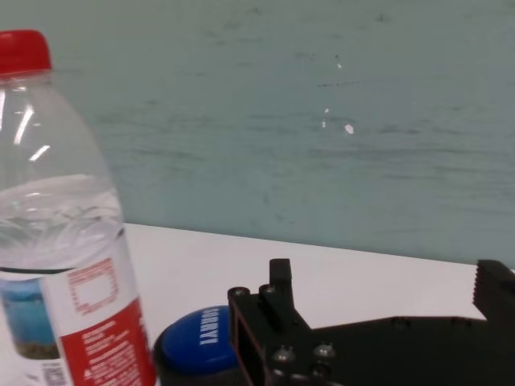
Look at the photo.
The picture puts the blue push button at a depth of 29.3 cm.
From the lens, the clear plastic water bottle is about 22.1 cm away.
